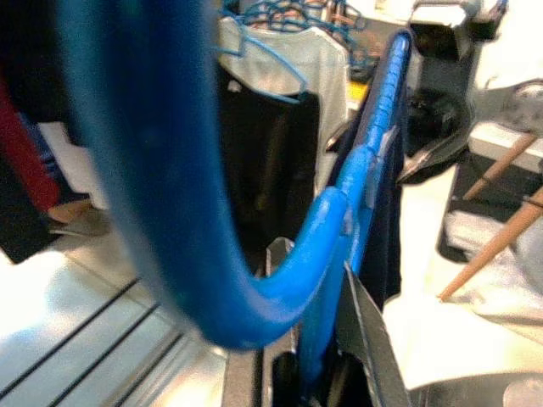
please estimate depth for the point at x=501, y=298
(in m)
Approximately 1.037 m
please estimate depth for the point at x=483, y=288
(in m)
Approximately 1.076 m
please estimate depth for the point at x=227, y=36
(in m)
Approximately 0.588 m
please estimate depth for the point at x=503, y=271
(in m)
Approximately 1.068 m
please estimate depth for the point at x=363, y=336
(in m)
Approximately 0.066 m
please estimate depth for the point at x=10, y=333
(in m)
Approximately 0.921 m
